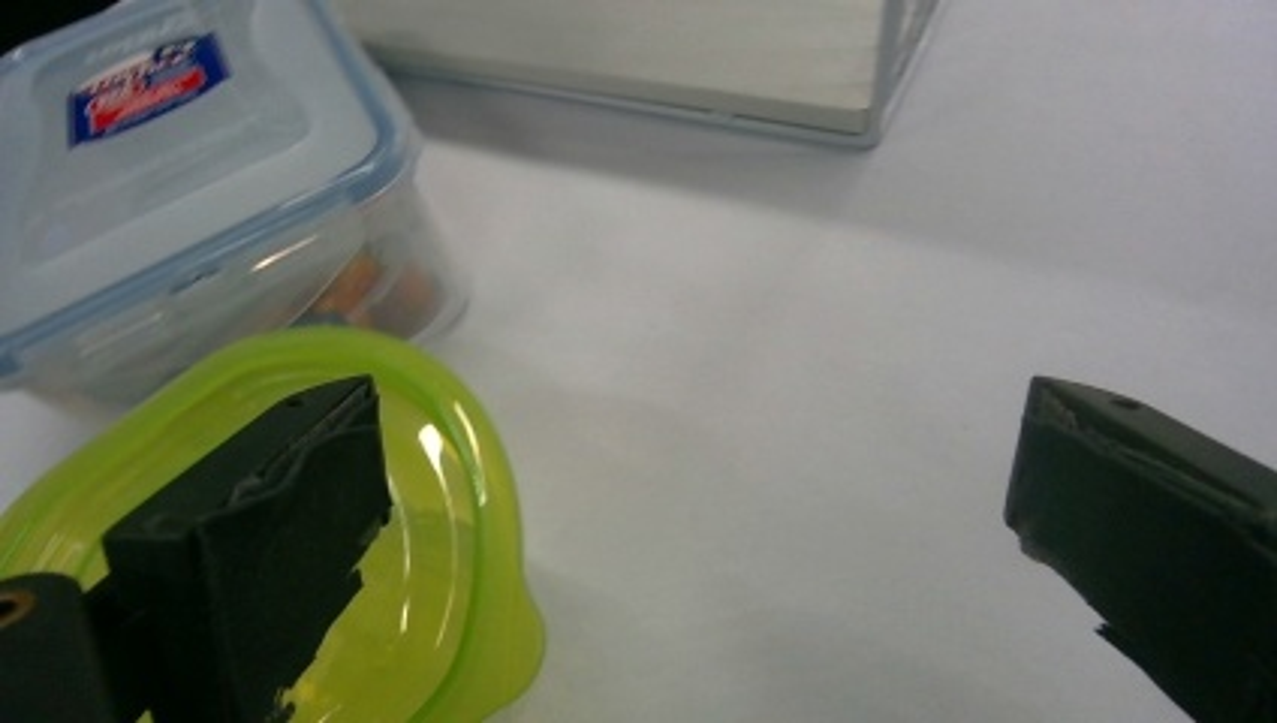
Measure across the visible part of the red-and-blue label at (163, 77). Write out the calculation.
True size ~ 4.9 cm
Endpoints: (70, 119), (219, 53)
Size in the image = sqrt((219 - 70)**2 + (119 - 53)**2) = 163 px
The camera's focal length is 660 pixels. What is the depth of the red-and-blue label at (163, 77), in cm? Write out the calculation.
Distance from the camera = focal length * true size / size in the image = 660 * 4.9 / 163 = 19.8 cm
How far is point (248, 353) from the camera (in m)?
0.161
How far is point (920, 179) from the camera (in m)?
0.226
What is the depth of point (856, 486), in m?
0.170
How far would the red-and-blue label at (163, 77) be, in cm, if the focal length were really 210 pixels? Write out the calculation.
Distance from the camera = focal length * true size / size in the image = 210 * 4.9 / 163 = 6.3 cm
